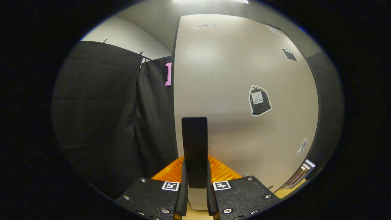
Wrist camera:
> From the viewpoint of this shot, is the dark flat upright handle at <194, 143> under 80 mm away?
no
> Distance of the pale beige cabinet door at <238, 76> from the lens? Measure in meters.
Estimated at 0.122 m.
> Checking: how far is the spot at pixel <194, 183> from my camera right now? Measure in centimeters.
Around 11.8 cm.
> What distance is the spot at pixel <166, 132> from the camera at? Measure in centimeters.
The camera is 81.7 cm from the spot at pixel <166, 132>.
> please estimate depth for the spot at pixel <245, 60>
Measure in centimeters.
Maybe 11.7 cm.
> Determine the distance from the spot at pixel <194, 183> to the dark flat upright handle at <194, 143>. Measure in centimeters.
I'd say 7.9 cm.
